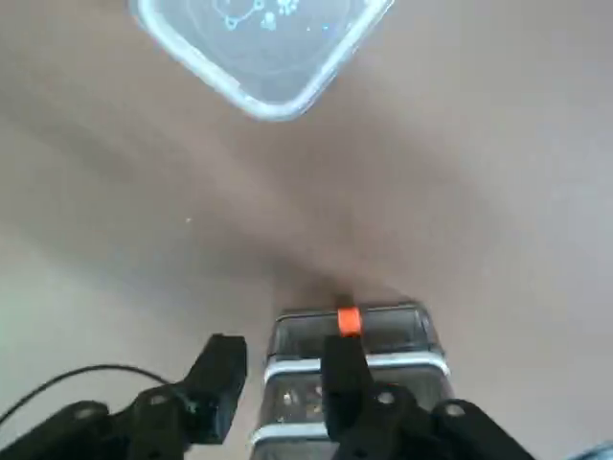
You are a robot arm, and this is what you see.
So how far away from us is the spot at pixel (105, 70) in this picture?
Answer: 22.1 centimeters
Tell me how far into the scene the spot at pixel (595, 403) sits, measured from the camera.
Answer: 34.5 centimeters
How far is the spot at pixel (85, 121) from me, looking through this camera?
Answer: 23.8 centimeters
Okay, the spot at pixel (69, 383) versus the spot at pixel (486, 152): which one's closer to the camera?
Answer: the spot at pixel (486, 152)
